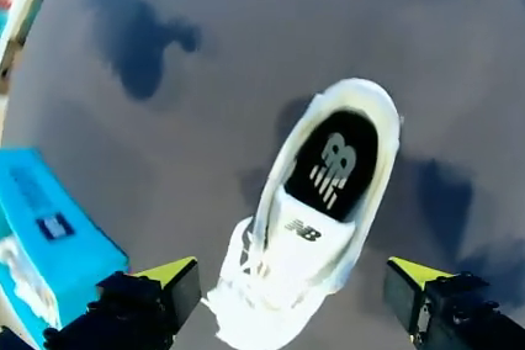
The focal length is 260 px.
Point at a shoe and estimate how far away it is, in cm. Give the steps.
Pixel: (293, 253)
Edges: (263, 191), (361, 248)
Apparent span = sqrt((361 - 263)^2 + (248 - 191)^2) = 113 px
Actual span: about 7.4 cm
Depth = focal length * actual span / apparent span = 260 * 7.4 / 113 = 17.0 cm
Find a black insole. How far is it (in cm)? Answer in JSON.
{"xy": [329, 179], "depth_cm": 21.3}
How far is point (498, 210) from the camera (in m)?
0.23
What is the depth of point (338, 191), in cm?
21.1
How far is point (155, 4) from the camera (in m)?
0.28
